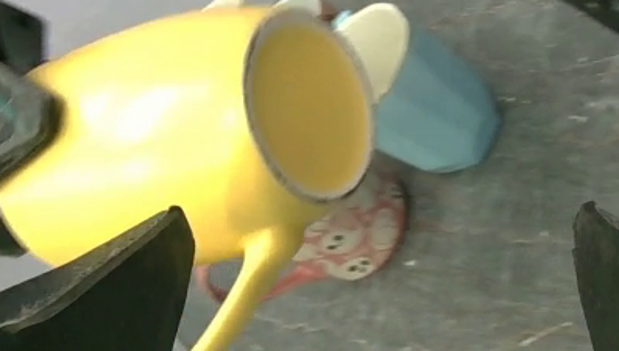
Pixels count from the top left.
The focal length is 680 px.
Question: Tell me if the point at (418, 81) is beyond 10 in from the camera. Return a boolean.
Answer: True

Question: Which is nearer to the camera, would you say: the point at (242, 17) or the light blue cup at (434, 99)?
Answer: The point at (242, 17)

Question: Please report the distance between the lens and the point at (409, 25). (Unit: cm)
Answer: Approximately 38.0 cm

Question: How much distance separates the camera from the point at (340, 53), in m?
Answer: Approximately 0.193 m

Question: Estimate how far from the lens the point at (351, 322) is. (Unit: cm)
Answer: Approximately 49.0 cm

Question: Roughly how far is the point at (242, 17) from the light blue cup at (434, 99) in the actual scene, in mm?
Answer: Approximately 230 mm

